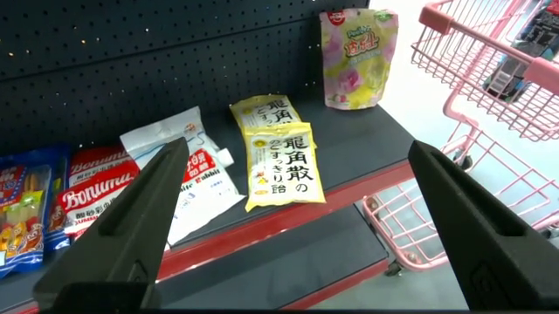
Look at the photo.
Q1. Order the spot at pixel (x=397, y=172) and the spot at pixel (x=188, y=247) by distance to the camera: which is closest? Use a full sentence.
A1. Between the spot at pixel (x=397, y=172) and the spot at pixel (x=188, y=247), the one that comes first in depth is the spot at pixel (x=188, y=247).

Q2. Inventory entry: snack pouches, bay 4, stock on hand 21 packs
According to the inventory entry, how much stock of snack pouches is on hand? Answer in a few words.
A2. 21 packs

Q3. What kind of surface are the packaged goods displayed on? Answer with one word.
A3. Shelf

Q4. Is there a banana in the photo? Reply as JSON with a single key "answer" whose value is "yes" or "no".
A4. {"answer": "no"}

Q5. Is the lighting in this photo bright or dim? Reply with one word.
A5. Bright

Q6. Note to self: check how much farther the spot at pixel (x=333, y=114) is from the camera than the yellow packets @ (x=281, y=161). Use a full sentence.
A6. The distance from the camera to the spot at pixel (x=333, y=114) exceeds that to the yellow packets @ (x=281, y=161) by 12.3 centimeters.

